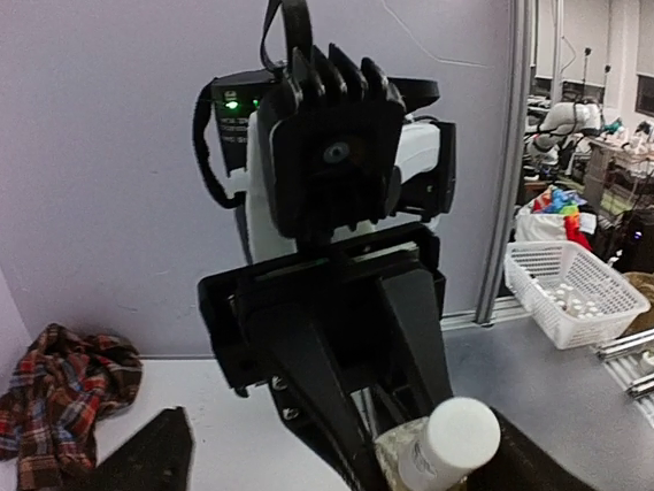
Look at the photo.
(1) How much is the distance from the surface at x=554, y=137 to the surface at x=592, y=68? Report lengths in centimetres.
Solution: ~355.5 centimetres
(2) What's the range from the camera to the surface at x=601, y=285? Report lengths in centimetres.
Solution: ~79.4 centimetres
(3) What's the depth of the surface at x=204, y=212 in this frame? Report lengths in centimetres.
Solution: ~65.0 centimetres
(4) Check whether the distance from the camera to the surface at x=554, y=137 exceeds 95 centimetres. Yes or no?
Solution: Yes
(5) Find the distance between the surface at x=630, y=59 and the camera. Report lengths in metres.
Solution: ~3.665 metres
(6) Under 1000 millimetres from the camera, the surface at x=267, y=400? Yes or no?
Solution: Yes
